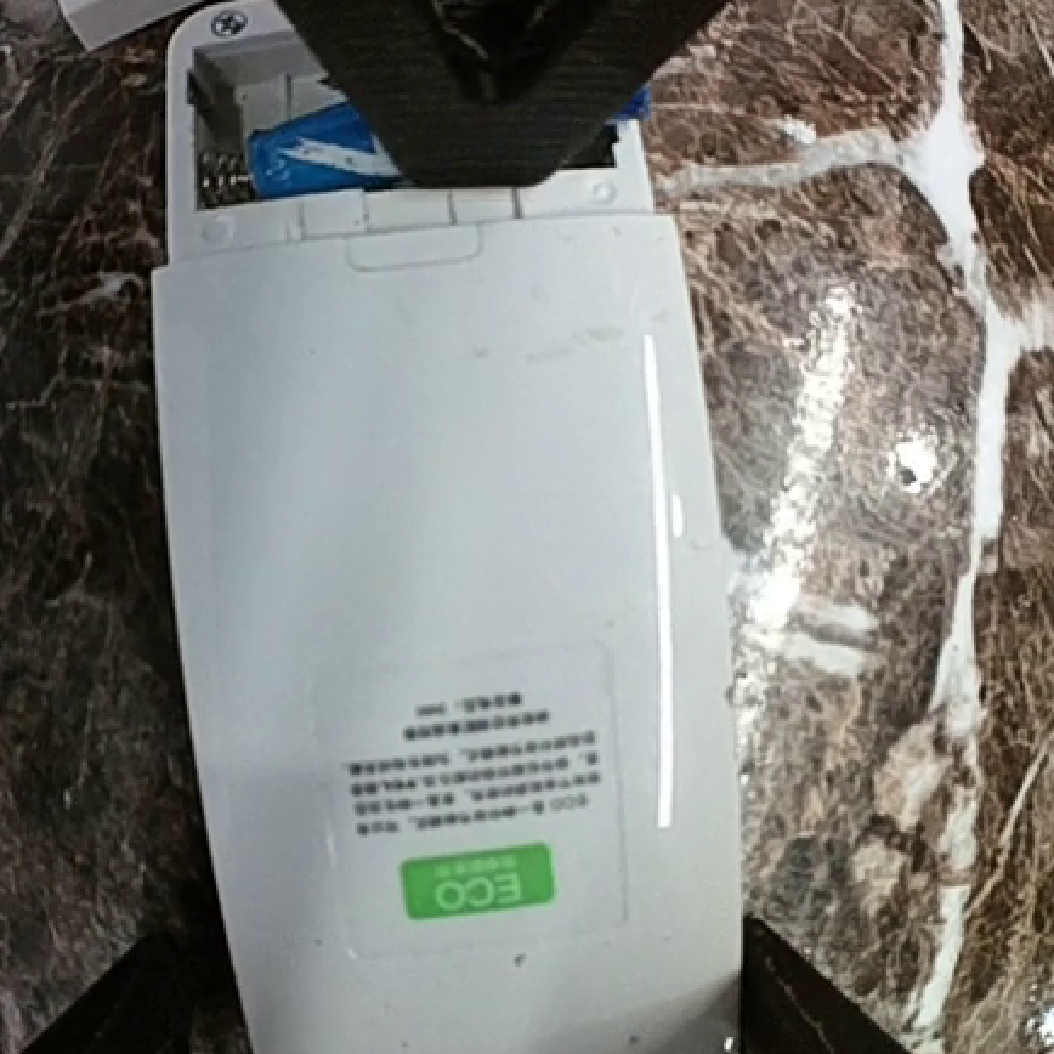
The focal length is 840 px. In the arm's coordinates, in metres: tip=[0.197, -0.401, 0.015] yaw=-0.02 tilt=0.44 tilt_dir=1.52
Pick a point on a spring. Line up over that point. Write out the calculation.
Spring: at (222, 171)
Going straight down, the gripper lands at: (456, 974)
Error right in the picture ≈ -0.023 m
Error up in the picture ≈ 0.093 m
Picture right, in the arm's axes = (cos(yaw), sin(yaw)) = (cos(-0.02), sin(-0.02)) = (1.000, -0.020)
Picture up, in the arm's axes = (-sin(yaw), cos(yaw)) = (0.020, 1.000)
Move = error right × picture right + error up × picture up = -0.023 × (1.000, -0.020) + 0.093 × (0.020, 1.000) = (-0.021, 0.093) m
New position = tip + move = (0.197, -0.401) + (-0.021, 0.093) = (0.176, -0.308) m
Length of the move = √((-0.021)² + 0.093²) = 0.095 m
Lined up before moving (within 0.02 m)? 0.095 ≥ 0.02, so no
